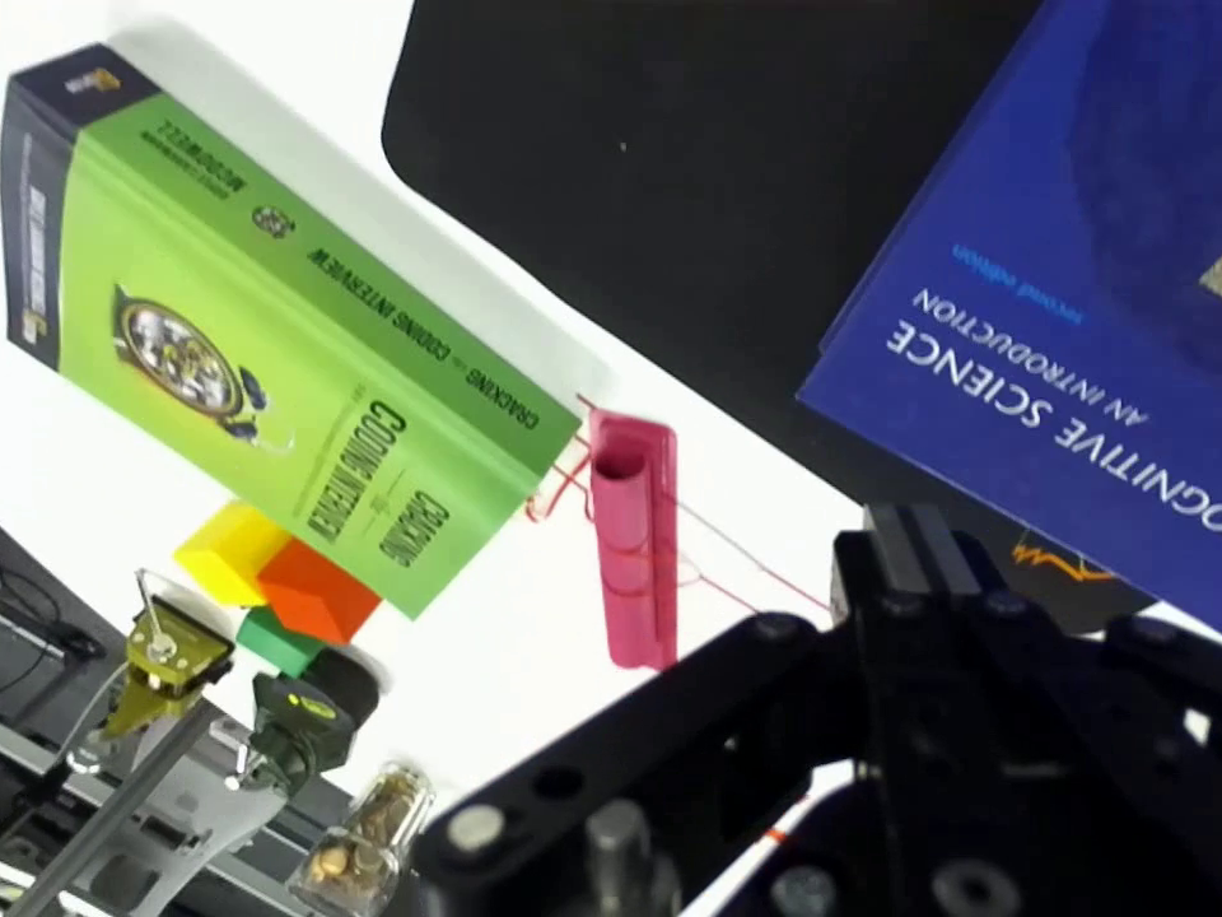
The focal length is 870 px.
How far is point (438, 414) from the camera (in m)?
0.374
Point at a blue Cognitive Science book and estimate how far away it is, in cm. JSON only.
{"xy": [1138, 317], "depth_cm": 24.9}
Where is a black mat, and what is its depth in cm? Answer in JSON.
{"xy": [693, 166], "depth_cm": 30.5}
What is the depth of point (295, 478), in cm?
43.7
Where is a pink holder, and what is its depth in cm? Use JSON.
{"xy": [635, 547], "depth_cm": 42.4}
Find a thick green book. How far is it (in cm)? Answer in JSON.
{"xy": [287, 330], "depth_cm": 36.7}
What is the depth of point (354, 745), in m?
0.779
